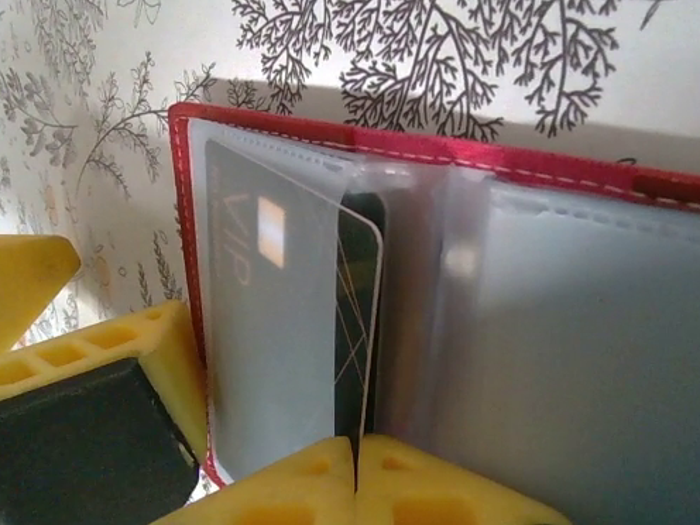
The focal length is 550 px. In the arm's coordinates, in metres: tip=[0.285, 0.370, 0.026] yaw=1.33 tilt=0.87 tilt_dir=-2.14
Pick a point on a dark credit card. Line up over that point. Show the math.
Dark credit card: at (360, 318)
Spot straight below the gripper: (391, 444)
Gap right in the picture ≈ -0.003 m
Gap up in the picture ≈ 0.024 m
Picture right, in the arm's axes = (cos(yaw), sin(yaw)) = (cos(1.33), sin(1.33)) = (0.238, 0.971)
Picture up, in the arm's axes = (-sin(yaw), cos(yaw)) = (-0.971, 0.238)
Move = gap right × picture right + gap up × picture up = -0.003 × (0.238, 0.971) + 0.024 × (-0.971, 0.238) = (-0.024, 0.003) m
New position = tip + move = (0.285, 0.370) + (-0.024, 0.003) = (0.261, 0.373) m
Length of the move = √((-0.024)² + 0.003²) = 0.024 m
Already lined up (within 0.02 m)? 0.024 ≥ 0.02, so no
